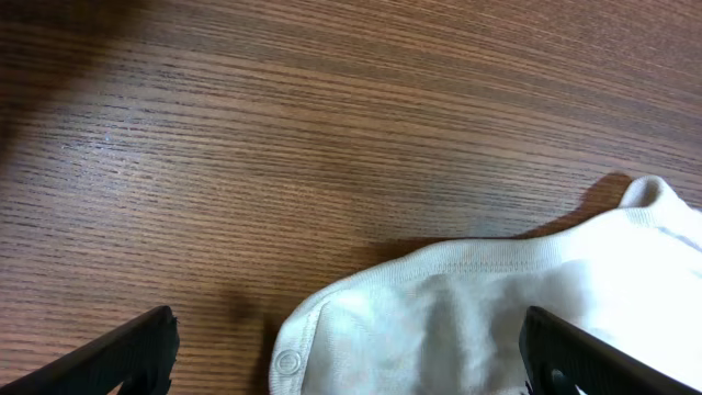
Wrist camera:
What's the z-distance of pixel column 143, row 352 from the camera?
80 mm.
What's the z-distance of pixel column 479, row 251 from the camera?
147 mm.
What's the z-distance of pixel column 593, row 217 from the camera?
155 mm.
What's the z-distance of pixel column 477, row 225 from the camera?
148 mm.
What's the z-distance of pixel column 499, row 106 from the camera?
146 mm.
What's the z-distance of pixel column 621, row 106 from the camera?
160 mm.
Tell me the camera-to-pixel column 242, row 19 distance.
120 mm.
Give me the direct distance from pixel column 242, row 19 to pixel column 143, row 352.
105 mm.
